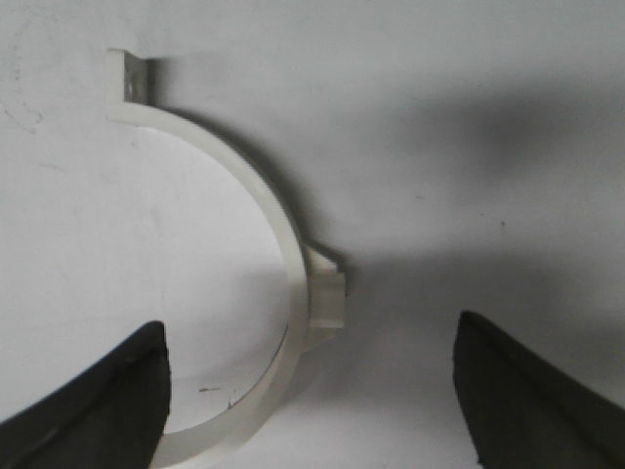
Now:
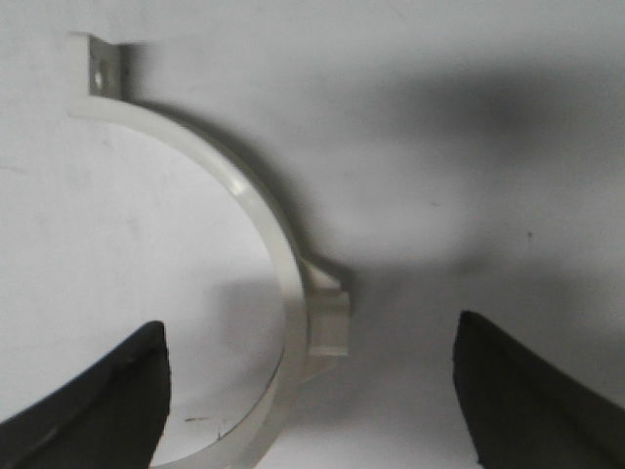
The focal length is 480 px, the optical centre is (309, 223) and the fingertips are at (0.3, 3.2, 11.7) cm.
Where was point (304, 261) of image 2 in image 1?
[305, 246]
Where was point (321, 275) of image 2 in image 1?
[320, 257]
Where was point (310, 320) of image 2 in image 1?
[310, 298]
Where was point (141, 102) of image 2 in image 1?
[167, 108]
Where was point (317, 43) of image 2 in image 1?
[319, 59]
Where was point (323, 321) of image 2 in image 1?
[322, 297]
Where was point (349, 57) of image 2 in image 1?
[347, 71]
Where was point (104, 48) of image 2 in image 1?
[134, 62]
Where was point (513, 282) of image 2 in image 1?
[497, 270]
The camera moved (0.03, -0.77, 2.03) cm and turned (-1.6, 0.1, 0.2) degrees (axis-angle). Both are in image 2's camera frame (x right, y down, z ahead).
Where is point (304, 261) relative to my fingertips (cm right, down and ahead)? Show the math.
In image 1: (305, 246)
Lens distortion: small
Without the rotation = (305, 246) rotated by (1.6, -0.1, -0.2) degrees = (304, 233)
Shift in y = 233 - 261 = -28 px
Pixels from centre = 233 - 223 = 10 px
Depth = (focal length × move down - pixels from centre × move ahead) / shift = (480 × (-0.77) - 10 × 2.03) / (-28) = (-369.6 - 20.3) / (-28) = -389.9 / (-28) = 13.9 cm
Right of the camera = (x - centre x) × depth / focal length = (304 - 309) × 13.9 / 480 = -0.1 cm
Down from the camera = (y - centre y) × depth / focal length = (261 - 223) × 13.9 / 480 = 1.1 cm
From the fingertips = (right, down, depth) - fingertips = (-0.1, 1.1, 13.9) - (0.3, 3.2, 11.7) = (-0.4, -2.1, 2.2) cm
Is that point where the fingertips would close? no
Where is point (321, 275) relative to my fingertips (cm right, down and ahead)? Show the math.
In image 1: (320, 257)
Lens distortion: small
Without the rotation = (320, 257) rotated by (1.6, -0.1, -0.2) degrees = (319, 244)
Shift in y = 244 - 275 = -31 px
Pixels from centre = 244 - 223 = 21 px
Depth = (focal length × move down - pixels from centre × move ahead) / shift = (480 × (-0.77) - 21 × 2.03) / (-31) = (-369.6 - 42.63) / (-31) = -412.23 / (-31) = 13.3 cm
Right of the camera = (x - centre x) × depth / focal length = (321 - 309) × 13.3 / 480 = 0.3 cm
Down from the camera = (y - centre y) × depth / focal length = (275 - 223) × 13.3 / 480 = 1.4 cm
From the fingertips = (right, down, depth) - fingertips = (0.3, 1.4, 13.3) - (0.3, 3.2, 11.7) = (0.0, -1.8, 1.6) cm
Is that point where the fingertips would close? no
